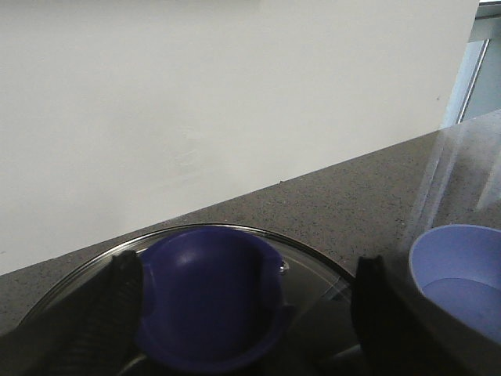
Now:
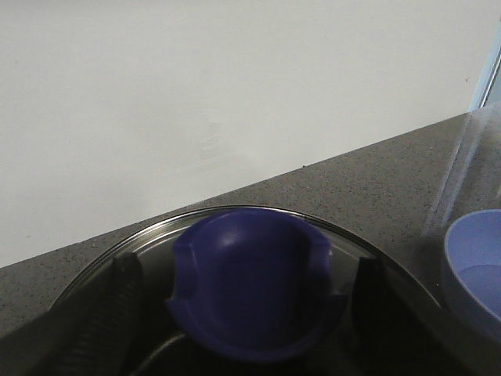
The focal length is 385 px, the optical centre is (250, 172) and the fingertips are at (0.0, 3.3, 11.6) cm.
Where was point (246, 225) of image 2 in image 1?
[204, 244]
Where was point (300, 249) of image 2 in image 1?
[254, 265]
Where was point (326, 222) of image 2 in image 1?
[289, 237]
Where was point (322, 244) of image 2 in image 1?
[274, 260]
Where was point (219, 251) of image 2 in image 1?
[177, 269]
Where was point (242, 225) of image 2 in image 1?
[199, 243]
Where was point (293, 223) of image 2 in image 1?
[248, 240]
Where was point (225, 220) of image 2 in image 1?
[183, 239]
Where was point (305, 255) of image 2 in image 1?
[258, 270]
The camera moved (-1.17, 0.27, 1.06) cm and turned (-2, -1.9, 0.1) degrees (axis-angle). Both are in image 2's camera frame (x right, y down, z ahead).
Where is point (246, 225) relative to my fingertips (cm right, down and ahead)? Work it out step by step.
Same point in image 1: (204, 244)
Lens distortion: small
Without the rotation = (204, 244) rotated by (2, 1.9, -0.1) degrees = (217, 230)
Parallax in x = 217 - 246 = -29 px
Pixels from centre = 217 - 250 = -33 px
Depth = (focal length * move right - pixels from centre * move ahead) / parallax = (385 * (-1.17) - (-33) * 1.06) / (-29) = (-450.45 - (-34.98)) / (-29) = -415.47 / (-29) = 14.3 cm
Right of the camera = (x - centre x) * depth / focal length = (246 - 250) * 14.3 / 385 = -0.1 cm
Down from the camera = (y - centre y) * depth / focal length = (225 - 172) * 14.3 / 385 = 2.0 cm
From the fingertips = (right, down, depth) - fingertips = (-0.1, 2.0, 14.3) - (0.0, 3.3, 11.6) = (-0.1, -1.3, 2.7) cm
Between the fingers? no
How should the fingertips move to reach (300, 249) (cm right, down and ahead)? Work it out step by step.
Same point in image 1: (254, 265)
Lens distortion: small
Without the rotation = (254, 265) rotated by (2, 1.9, -0.1) degrees = (267, 251)
Parallax in x = 267 - 300 = -33 px
Pixels from centre = 267 - 250 = 17 px
Depth = (focal length * move right - pixels from centre * move ahead) / parallax = (385 * (-1.17) - 17 * 1.06) / (-33) = (-450.45 - 18.02) / (-33) = -468.47 / (-33) = 14.2 cm
Right of the camera = (x - centre x) * depth / focal length = (300 - 250) * 14.2 / 385 = 1.8 cm
Down from the camera = (y - centre y) * depth / focal length = (249 - 172) * 14.2 / 385 = 2.8 cm
From the fingertips = (right, down, depth) - fingertips = (1.8, 2.8, 14.2) - (0.0, 3.3, 11.6) = (1.8, -0.5, 2.6) cm
Between the fingers? no
